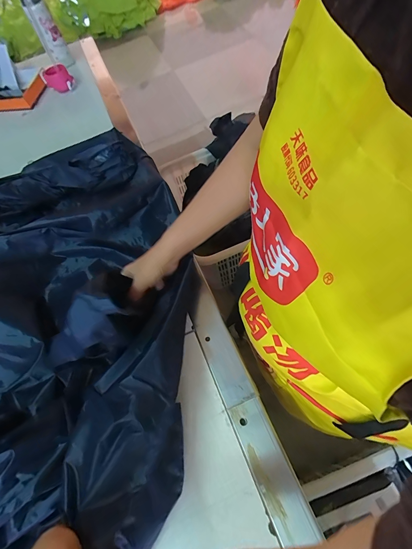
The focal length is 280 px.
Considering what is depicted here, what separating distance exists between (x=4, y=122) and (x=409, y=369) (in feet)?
3.684

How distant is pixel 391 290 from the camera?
6.04 inches

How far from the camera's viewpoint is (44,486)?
330 millimetres

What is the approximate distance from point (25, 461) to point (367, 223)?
45.2 cm

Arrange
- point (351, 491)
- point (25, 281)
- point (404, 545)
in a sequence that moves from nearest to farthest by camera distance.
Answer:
point (404, 545), point (25, 281), point (351, 491)

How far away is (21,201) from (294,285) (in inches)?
24.03

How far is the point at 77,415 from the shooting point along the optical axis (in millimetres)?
355

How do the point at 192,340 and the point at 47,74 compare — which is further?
the point at 47,74

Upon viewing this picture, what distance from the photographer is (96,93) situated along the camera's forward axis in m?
0.975

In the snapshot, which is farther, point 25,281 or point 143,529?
point 25,281

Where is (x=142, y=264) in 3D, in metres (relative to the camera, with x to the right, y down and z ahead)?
(-0.098, -0.015, 0.423)

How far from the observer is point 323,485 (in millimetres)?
679

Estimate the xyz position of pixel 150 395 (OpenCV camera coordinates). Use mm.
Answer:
(-68, 148, 337)

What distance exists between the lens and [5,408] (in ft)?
1.342

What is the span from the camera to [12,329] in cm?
44.0

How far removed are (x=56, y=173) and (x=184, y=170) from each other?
756 mm

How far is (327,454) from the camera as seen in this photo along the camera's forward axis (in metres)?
0.978

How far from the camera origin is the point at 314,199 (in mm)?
187

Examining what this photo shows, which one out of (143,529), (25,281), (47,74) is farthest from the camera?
(47,74)

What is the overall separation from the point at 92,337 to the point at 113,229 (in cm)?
29.0

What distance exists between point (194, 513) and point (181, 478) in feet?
0.157

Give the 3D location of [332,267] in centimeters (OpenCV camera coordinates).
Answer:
(8.7, -0.5, 19.0)
